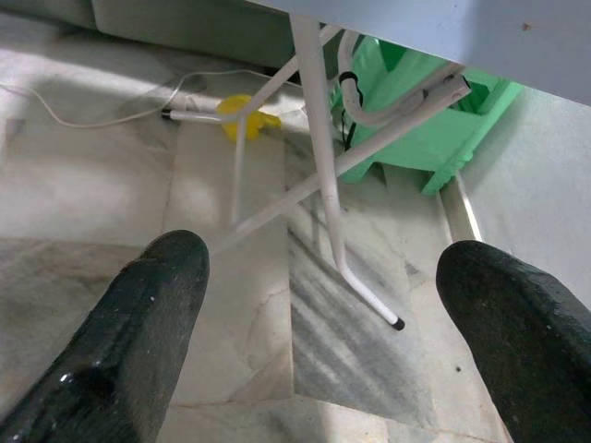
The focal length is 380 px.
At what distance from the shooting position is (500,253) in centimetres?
8.6

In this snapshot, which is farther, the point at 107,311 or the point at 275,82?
the point at 275,82

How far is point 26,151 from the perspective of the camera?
820 mm

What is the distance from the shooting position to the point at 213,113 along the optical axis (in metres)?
1.031

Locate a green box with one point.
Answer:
(434, 138)

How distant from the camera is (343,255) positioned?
73.0 centimetres

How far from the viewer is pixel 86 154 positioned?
854 millimetres

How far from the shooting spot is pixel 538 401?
6.5cm

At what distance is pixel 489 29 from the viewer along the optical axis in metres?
0.140

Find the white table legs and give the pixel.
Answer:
(323,166)

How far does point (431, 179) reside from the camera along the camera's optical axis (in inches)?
42.68

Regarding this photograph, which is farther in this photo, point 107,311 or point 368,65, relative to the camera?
point 368,65

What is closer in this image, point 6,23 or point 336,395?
point 336,395

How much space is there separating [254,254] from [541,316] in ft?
2.659

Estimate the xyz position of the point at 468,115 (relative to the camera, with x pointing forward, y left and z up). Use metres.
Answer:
(0.885, -0.405, 0.246)

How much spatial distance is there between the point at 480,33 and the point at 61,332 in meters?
0.784

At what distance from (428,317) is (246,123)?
25.42 inches

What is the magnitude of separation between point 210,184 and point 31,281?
41.0 cm

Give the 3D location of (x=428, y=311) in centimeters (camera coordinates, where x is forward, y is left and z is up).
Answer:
(92.2, -32.3, -22.9)
